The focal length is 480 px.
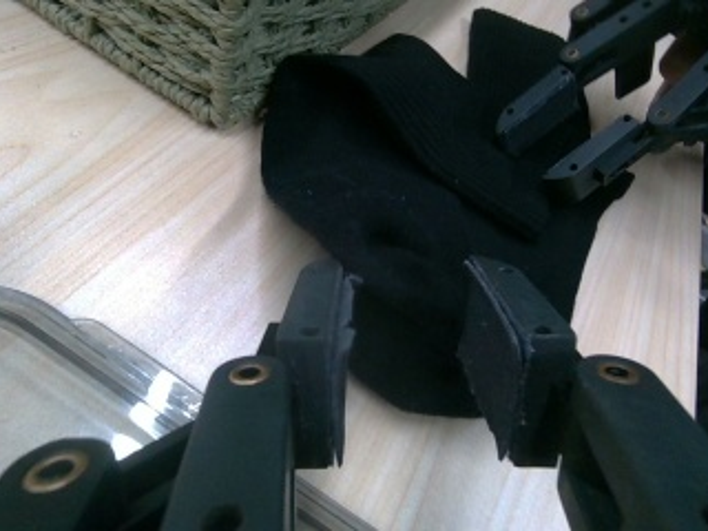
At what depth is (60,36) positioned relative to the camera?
0.18m

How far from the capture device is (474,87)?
240 mm

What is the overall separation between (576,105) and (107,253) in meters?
0.21

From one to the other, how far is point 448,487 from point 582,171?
0.14 m

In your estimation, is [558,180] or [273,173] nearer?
[273,173]

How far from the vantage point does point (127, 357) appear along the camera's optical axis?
122 millimetres

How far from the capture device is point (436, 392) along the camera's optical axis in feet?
0.40

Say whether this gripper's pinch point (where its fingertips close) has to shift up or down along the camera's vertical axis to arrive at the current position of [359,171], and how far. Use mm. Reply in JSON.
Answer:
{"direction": "up", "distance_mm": 41}

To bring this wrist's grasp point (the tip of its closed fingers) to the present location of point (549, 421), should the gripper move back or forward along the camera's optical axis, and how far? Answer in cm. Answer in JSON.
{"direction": "back", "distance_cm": 3.9}

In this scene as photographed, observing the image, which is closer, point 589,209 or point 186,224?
point 186,224

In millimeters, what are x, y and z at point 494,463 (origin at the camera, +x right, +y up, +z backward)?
(41, -58, -139)

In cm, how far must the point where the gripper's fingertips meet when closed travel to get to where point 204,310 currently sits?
5.9

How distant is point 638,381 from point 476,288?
3.4cm

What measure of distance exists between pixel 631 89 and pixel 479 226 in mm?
150

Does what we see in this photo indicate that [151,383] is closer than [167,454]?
No

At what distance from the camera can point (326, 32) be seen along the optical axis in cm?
20.3

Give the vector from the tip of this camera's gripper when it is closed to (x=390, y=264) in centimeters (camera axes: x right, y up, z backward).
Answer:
(-0.1, 0.8, -1.6)

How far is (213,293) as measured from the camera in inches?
5.56

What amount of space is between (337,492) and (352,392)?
0.082ft

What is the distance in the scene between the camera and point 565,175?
0.641ft

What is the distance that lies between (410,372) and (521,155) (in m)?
0.14

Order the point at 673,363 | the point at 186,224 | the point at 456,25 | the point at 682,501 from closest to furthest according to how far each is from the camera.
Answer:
the point at 682,501, the point at 186,224, the point at 673,363, the point at 456,25

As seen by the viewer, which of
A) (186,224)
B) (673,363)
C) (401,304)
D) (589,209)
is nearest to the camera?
(401,304)

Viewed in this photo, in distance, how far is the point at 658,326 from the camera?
0.634 ft

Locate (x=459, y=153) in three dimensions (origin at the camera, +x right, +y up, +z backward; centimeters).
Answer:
(4.3, 4.6, -19.7)

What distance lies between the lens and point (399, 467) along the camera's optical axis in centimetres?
13.0

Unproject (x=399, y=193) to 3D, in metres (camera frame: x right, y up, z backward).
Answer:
(0.016, 0.025, -0.166)
